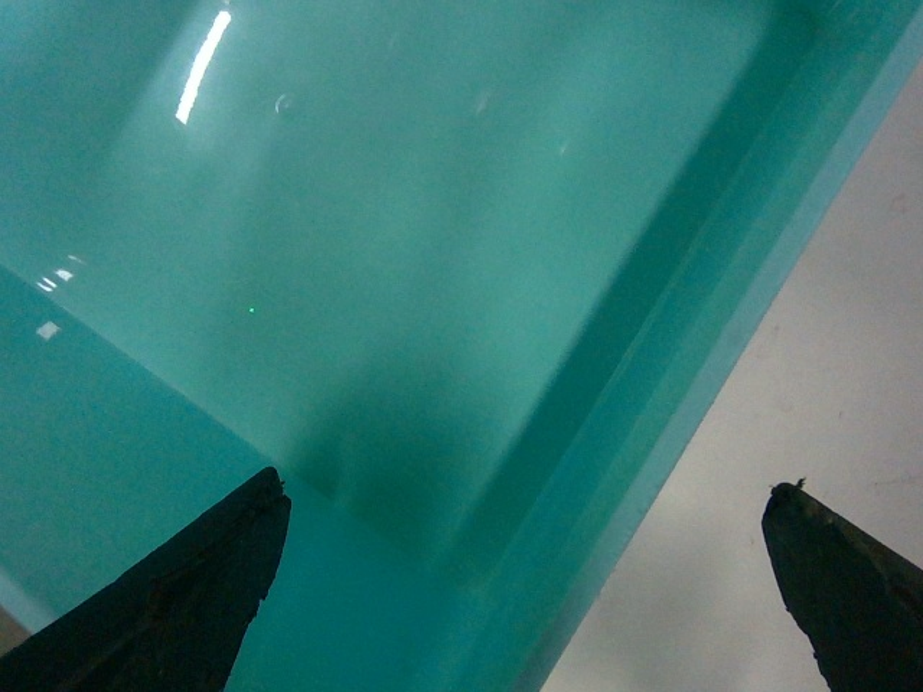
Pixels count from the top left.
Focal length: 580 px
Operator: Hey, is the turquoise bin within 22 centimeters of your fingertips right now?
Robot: Yes.
